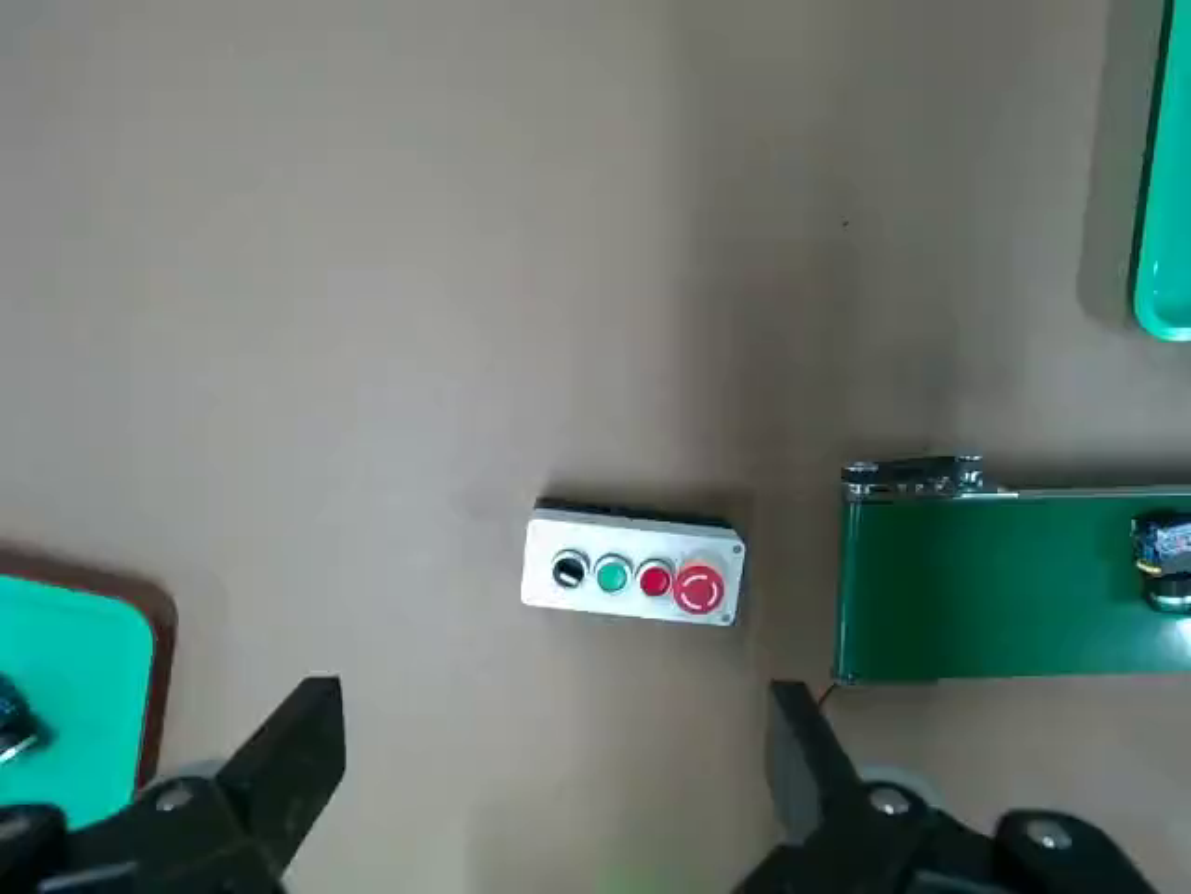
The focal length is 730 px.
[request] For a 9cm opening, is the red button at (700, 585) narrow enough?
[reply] Yes.
